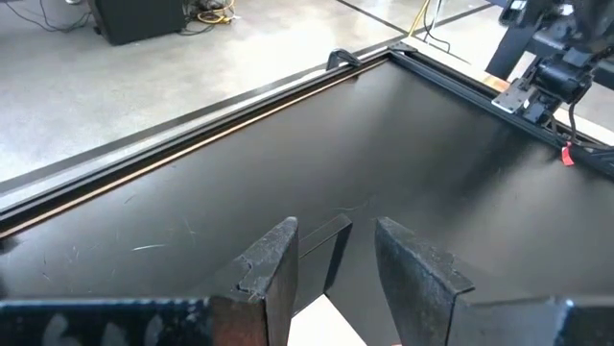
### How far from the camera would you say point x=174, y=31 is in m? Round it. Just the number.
2.6

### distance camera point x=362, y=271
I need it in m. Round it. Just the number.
0.4

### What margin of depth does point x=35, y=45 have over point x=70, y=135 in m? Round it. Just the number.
0.5

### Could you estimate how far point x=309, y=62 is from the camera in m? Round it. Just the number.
2.5

